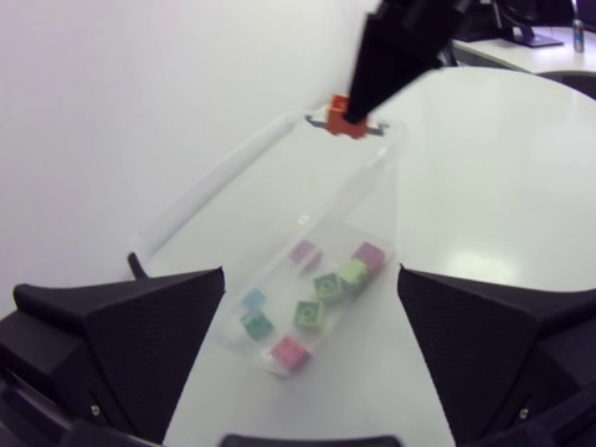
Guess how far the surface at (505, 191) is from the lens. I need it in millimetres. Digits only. 354
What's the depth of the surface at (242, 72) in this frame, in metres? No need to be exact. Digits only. 0.61
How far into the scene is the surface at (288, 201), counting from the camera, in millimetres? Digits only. 398
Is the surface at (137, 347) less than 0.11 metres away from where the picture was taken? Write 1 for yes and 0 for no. 1
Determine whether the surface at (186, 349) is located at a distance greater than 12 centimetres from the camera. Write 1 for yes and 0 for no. 0
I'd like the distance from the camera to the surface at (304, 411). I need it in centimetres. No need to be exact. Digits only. 26
